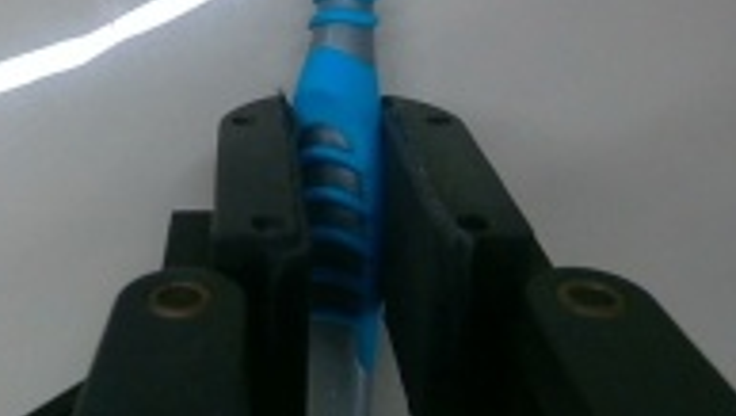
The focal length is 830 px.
Prompt: please estimate depth for the point at (711, 9)
Answer in centimeters.
Response: 11.6

Prompt: Tell me the distance between the camera and the point at (596, 246). Answer in centimeters.
Response: 11.9

Prompt: What is the Euclidean distance between the point at (490, 208) and the point at (604, 230) in centimeters?
Response: 4.8

